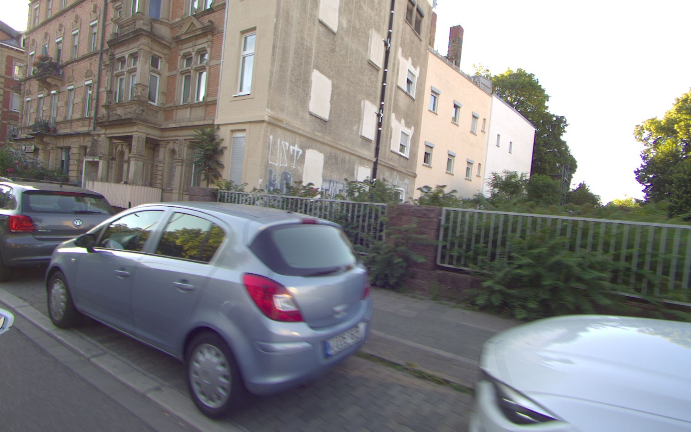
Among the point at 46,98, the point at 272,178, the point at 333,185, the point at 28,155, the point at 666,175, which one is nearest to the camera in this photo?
the point at 272,178

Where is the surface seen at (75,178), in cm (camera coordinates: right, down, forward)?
(-1685, -283, 2205)

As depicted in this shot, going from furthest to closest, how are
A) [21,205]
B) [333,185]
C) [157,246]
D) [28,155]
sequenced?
[28,155]
[333,185]
[21,205]
[157,246]

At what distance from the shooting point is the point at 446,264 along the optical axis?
683 centimetres

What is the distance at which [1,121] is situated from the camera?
4009 cm

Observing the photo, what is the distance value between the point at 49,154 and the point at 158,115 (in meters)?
15.1

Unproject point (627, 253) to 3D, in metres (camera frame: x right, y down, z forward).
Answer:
(4.16, 0.40, 5.28)

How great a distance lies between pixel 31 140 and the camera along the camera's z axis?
86.7 ft

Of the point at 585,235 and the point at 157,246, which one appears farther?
the point at 585,235

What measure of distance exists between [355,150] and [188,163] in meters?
7.68

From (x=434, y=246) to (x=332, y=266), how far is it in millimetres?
4177

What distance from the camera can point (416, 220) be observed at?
6778 mm

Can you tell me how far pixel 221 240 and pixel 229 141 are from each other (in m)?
12.2

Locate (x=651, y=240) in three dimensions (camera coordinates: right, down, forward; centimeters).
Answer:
(446, 21, 521)

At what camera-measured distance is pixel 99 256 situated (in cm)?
340

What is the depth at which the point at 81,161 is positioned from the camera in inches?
870

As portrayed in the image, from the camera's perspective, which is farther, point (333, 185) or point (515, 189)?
point (515, 189)

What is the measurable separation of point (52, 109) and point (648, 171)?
57.3 m

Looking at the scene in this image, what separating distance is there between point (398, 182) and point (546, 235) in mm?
16114

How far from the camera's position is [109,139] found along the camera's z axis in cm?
1746

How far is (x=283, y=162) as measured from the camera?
44.8ft

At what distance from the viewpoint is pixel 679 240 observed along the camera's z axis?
5.13 metres

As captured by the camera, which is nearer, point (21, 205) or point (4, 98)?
point (21, 205)
